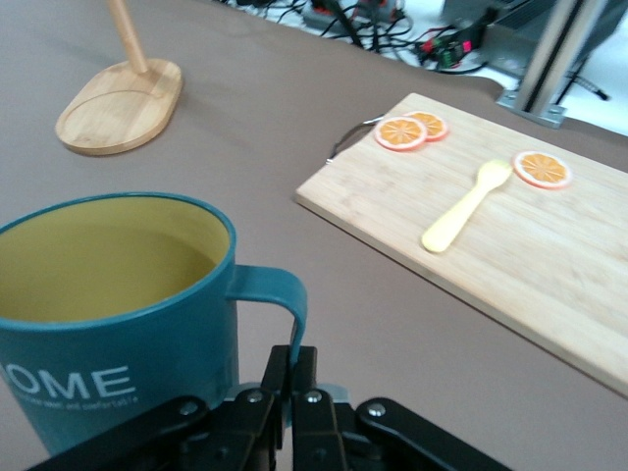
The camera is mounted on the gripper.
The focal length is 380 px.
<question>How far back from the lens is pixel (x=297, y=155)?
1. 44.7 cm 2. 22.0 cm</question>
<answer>1. 44.7 cm</answer>
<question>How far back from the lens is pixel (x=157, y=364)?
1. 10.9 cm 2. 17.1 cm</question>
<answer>1. 10.9 cm</answer>
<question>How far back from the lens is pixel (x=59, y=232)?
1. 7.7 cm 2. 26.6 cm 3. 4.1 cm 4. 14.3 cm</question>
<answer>4. 14.3 cm</answer>
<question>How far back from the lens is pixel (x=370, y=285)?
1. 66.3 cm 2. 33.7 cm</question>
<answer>2. 33.7 cm</answer>
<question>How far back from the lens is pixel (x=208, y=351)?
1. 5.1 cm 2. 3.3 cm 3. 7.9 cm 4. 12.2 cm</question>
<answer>4. 12.2 cm</answer>
